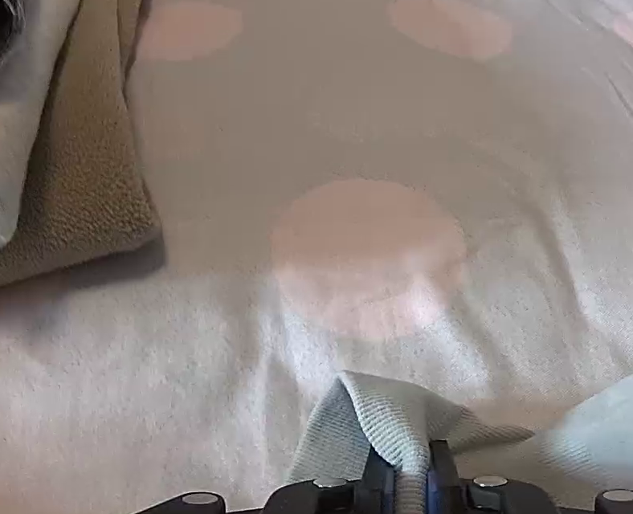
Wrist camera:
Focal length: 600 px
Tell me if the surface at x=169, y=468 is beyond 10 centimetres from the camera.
Yes
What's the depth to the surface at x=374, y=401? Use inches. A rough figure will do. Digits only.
6
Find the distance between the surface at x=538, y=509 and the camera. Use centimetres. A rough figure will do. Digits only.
9
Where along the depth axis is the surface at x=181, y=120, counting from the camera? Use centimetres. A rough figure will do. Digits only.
27
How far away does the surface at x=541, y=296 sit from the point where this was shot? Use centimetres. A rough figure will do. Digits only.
21
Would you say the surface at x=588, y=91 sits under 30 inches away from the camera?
Yes
